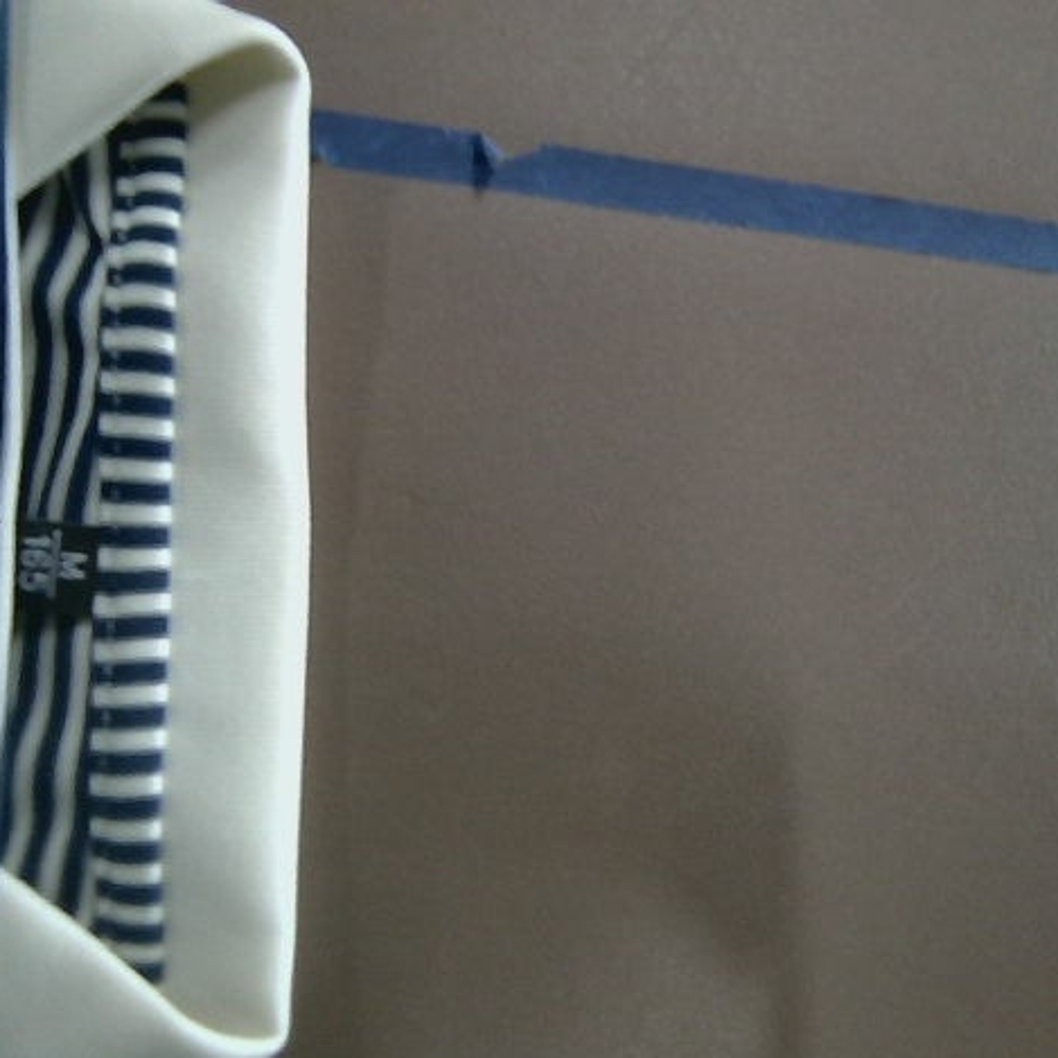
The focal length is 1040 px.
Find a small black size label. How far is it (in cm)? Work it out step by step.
Position in the image: (53, 551)
Opposite edges: (53, 611), (58, 523)
Span in pixels = √((58 - 53)² + (611 - 523)²) = 88 px
Physical span ≈ 1.3 cm
Depth = focal length × physical span / span in pixels = 1040 × 1.3 / 88 = 15.4 cm
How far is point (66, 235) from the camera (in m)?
0.165
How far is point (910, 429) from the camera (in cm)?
19.5
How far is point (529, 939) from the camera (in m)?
0.176
